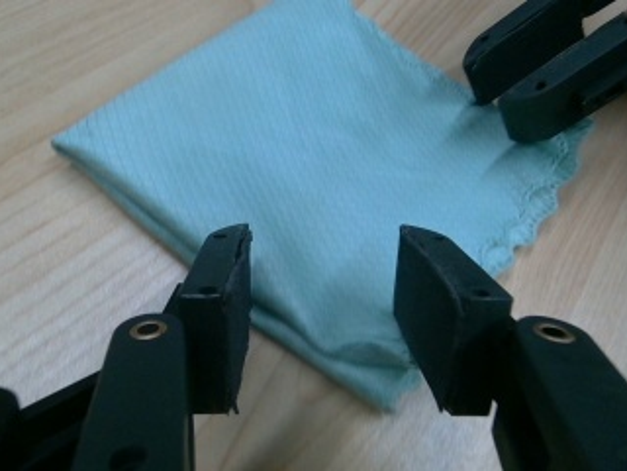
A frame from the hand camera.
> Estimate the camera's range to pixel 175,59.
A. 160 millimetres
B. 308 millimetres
A
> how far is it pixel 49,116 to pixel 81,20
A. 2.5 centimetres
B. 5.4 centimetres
B
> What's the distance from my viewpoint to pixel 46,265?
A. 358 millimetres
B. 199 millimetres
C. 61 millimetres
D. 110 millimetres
D
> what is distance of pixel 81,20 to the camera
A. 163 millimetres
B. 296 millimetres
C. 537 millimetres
A
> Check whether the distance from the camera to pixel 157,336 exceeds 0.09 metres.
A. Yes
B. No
B
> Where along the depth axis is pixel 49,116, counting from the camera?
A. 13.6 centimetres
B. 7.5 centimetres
A
